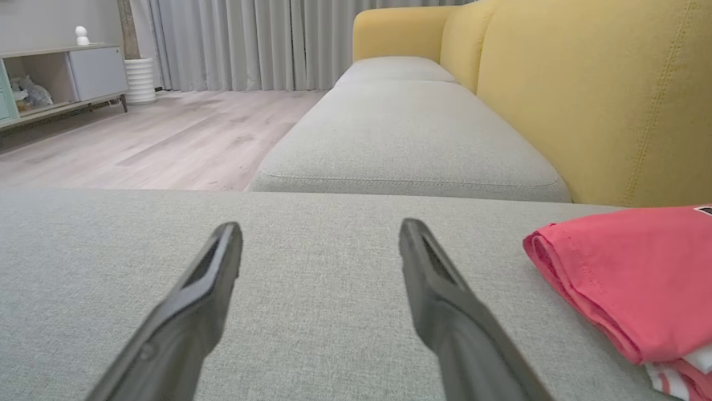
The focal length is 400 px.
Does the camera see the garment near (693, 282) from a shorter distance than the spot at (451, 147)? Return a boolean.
True
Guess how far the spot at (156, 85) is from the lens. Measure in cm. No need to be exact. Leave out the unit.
382
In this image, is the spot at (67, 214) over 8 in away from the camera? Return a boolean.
True
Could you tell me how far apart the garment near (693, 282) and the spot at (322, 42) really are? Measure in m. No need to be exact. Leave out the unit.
3.67
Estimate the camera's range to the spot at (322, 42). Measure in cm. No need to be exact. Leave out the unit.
358
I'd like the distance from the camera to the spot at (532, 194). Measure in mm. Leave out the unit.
653
